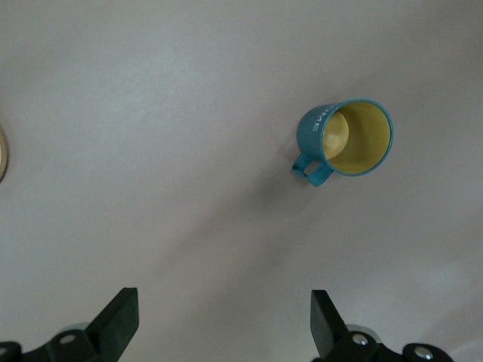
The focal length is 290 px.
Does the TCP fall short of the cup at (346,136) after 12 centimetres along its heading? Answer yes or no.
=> yes
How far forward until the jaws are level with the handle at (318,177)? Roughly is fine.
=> It's 17 centimetres.
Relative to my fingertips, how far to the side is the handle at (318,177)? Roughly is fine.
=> Close to 9 centimetres right.
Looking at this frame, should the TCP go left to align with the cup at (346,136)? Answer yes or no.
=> no
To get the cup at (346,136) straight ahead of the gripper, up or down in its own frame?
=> Go up.
